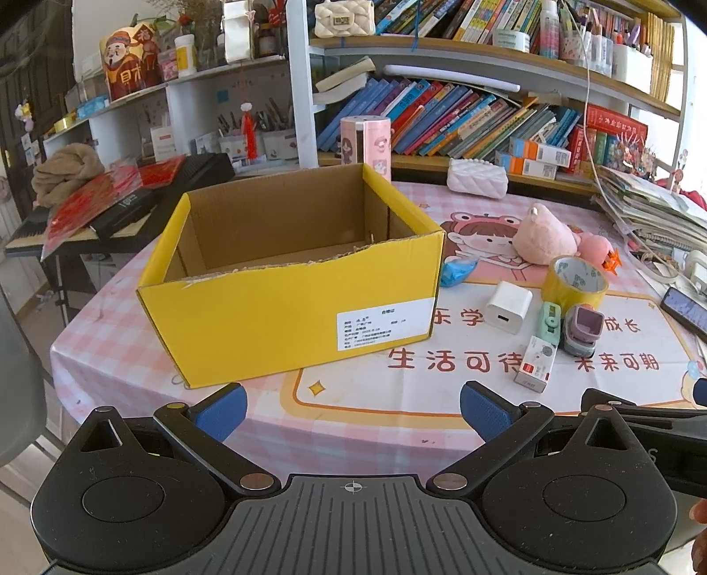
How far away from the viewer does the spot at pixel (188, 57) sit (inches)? 23.8
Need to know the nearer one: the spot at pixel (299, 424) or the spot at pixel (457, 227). spot at pixel (299, 424)
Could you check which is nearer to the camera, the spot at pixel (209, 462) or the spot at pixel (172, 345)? spot at pixel (209, 462)
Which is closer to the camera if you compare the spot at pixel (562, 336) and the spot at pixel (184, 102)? spot at pixel (562, 336)
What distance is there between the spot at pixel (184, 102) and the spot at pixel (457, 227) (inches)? 33.0
